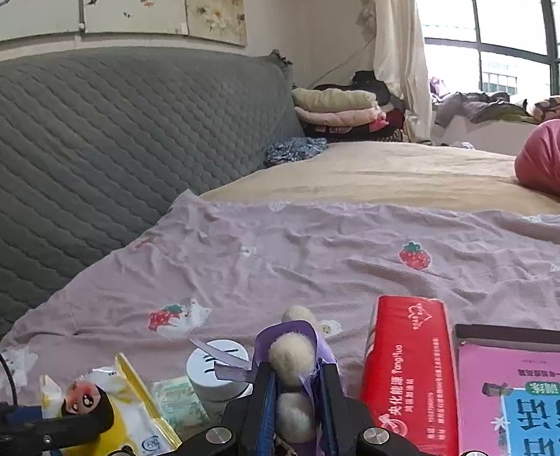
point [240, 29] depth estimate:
1749 mm
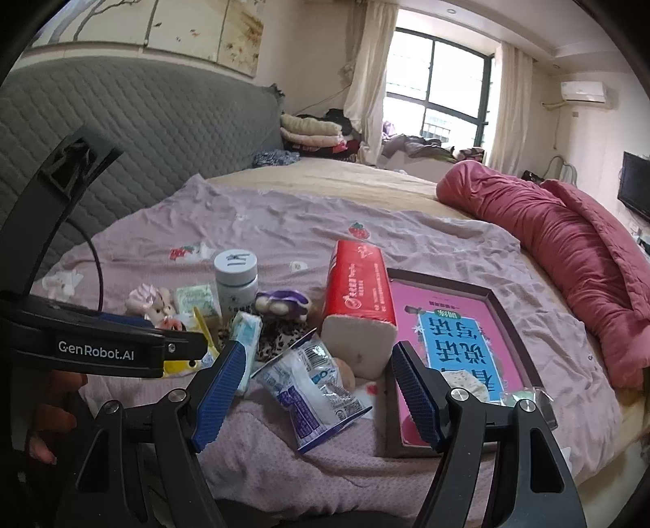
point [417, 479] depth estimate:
169 mm
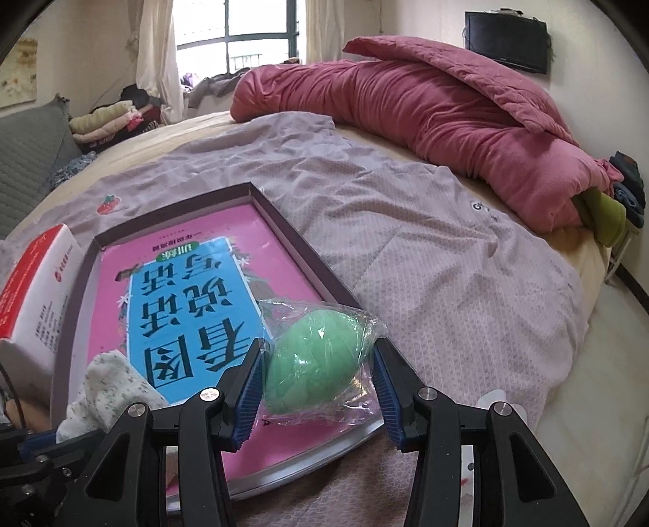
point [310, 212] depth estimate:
286 mm
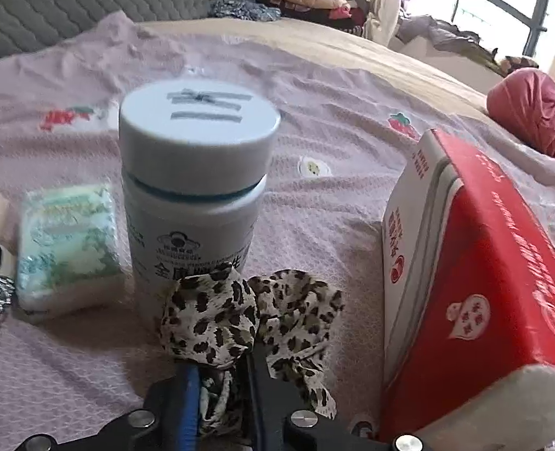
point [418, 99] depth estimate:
545 mm
